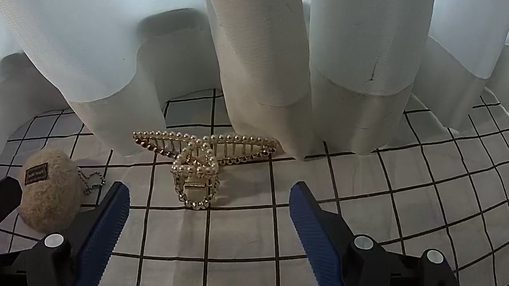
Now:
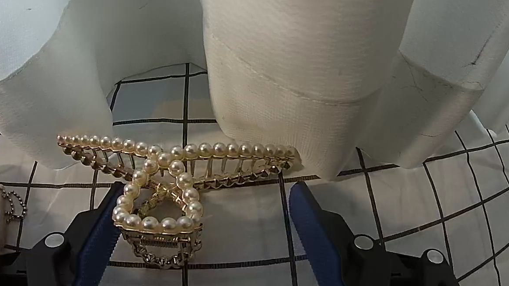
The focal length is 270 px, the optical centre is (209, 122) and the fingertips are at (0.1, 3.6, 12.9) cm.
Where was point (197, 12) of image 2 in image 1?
[215, 59]
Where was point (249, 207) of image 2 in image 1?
[248, 175]
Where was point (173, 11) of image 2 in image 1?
[202, 57]
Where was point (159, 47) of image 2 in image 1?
[194, 79]
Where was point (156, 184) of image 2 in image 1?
[193, 160]
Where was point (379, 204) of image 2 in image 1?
[337, 178]
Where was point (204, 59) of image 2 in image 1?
[221, 87]
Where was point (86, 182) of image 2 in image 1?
[149, 162]
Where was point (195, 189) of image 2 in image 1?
[217, 163]
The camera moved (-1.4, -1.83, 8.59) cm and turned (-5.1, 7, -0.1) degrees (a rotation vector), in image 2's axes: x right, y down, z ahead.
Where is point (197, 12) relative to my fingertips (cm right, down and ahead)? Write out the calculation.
Match in image 1: (215, 59)
Lens distortion: too large to triangulate
Depth by eye ~ 14.0 cm
Right of the camera ~ -0.7 cm
Down from the camera ~ -6.0 cm
Offset = (right, down, depth) - fingertips = (-0.7, -6.0, 14.0) - (0.1, 3.6, 12.9) = (-0.8, -9.6, 1.1) cm
Would the fingertips close on that exact spot? no
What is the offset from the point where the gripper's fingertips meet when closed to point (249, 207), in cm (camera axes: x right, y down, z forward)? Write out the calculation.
Match in image 1: (248, 175)
Lens distortion: small
Without the rotation = (248, 175) rotated by (5.1, -7, 0.1) degrees = (214, 150)
Shift in y = 150 - 207 = -57 px
Pixels from centre = 150 - 122 = 28 px
Depth = (focal length * move down - pixels from centre * move ahead) / shift = (270 * (-1.83) - 28 * 8.59) / (-57) = (-494.1 - 240.52) / (-57) = -734.62 / (-57) = 12.9 cm
Right of the camera ~ 2.0 cm
Down from the camera ~ 4.2 cm
Offset = (right, down, depth) - fingertips = (2.0, 4.2, 12.9) - (0.1, 3.6, 12.9) = (1.9, 0.6, 0.0) cm
Would the fingertips close on that exact spot? yes
